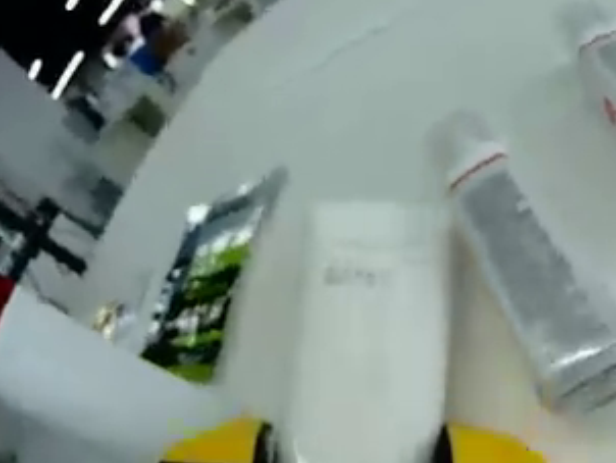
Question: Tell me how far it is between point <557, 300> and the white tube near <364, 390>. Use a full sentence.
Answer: Between point <557, 300> and the white tube near <364, 390>, the distance is 2.1 inches.

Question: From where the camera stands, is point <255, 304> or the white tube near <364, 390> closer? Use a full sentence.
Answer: Weighing point <255, 304> against the white tube near <364, 390> for camera distance, the nearer is the white tube near <364, 390>.

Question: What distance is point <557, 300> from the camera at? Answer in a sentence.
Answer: The distance between the camera and point <557, 300> comes out to 3.7 inches.

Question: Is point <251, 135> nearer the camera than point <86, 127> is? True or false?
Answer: True.

